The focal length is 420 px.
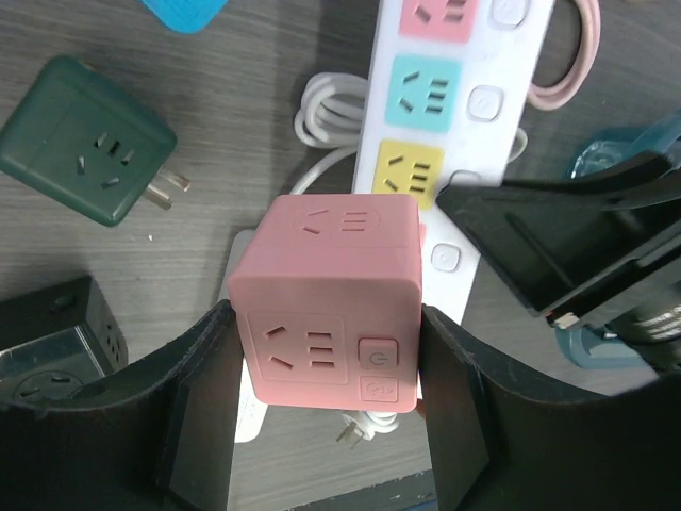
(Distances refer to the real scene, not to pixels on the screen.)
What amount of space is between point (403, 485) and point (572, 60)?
0.477m

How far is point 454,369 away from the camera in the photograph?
90 millimetres

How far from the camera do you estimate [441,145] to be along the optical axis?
21.7cm

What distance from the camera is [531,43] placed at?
190mm

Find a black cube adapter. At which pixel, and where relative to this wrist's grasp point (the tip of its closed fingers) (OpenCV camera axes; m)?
[53, 351], offset (-0.140, 0.029, 0.057)

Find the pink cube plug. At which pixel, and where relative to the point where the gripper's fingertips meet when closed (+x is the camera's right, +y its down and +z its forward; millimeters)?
[325,287], offset (-1, -10, -29)

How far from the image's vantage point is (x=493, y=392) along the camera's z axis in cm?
7.1

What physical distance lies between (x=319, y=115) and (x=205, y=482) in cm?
21.9

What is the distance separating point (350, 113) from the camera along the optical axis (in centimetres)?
25.9

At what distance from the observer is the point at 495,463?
0.226 ft

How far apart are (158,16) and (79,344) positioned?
17.0cm

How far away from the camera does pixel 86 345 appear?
213 millimetres

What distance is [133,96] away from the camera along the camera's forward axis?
229 mm

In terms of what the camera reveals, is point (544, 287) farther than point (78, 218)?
No

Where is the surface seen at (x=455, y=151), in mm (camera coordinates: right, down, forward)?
(59, -55, 216)

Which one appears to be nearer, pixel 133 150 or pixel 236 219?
pixel 133 150

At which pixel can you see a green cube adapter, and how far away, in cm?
(85, 138), 18.0 cm

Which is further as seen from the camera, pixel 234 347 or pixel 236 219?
pixel 236 219

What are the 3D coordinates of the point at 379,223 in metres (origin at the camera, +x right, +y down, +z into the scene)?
(0.013, -0.012, 0.142)

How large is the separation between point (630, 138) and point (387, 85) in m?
0.282
